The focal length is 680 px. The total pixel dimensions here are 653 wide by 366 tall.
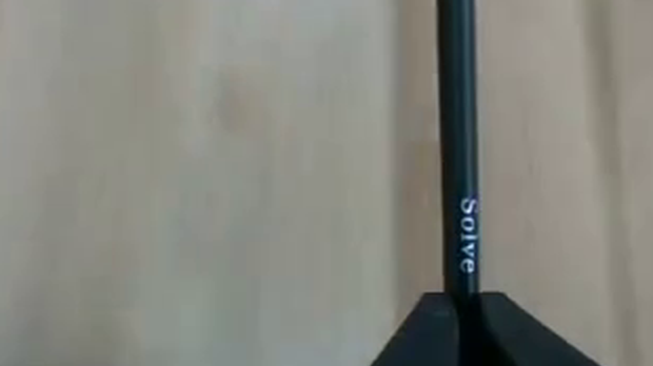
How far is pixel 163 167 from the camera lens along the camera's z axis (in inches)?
5.88

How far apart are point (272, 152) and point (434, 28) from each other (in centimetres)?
4.5

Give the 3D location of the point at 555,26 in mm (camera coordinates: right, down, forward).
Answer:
(51, -35, 149)

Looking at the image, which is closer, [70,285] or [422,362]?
[422,362]

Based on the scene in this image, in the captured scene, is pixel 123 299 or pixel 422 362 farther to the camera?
pixel 123 299

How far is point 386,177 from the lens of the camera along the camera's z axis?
143mm

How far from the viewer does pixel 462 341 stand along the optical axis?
92mm

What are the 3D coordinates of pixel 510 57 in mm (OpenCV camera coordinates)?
(41, -27, 148)

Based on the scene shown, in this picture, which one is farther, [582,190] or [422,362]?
[582,190]

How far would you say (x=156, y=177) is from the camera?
0.488ft

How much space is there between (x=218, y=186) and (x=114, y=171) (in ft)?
0.07

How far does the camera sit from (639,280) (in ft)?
0.43

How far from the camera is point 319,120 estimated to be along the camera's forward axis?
149mm

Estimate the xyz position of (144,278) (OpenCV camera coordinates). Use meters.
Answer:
(-0.036, 0.019, 0.142)

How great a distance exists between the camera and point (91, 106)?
0.15 meters

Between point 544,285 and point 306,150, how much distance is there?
0.185 feet

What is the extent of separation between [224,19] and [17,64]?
0.151ft

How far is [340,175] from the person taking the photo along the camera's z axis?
0.474 ft

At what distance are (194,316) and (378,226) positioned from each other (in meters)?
0.04

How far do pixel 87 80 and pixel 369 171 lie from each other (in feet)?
0.21

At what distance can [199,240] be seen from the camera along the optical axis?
0.14 m
